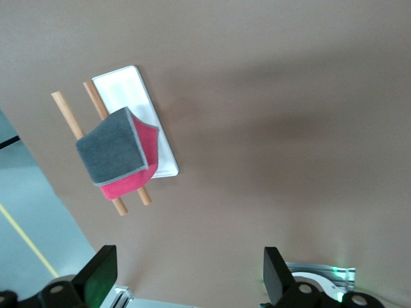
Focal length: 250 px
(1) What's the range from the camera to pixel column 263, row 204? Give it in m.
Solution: about 0.528 metres
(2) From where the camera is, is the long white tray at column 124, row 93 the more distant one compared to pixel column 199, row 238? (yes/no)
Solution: no
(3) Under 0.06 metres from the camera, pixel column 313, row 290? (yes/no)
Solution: no
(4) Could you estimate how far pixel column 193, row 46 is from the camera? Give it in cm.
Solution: about 39.8 centimetres
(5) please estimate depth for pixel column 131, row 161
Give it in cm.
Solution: about 41.9 centimetres
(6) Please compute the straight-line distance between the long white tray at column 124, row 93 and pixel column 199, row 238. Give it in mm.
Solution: about 398 millimetres
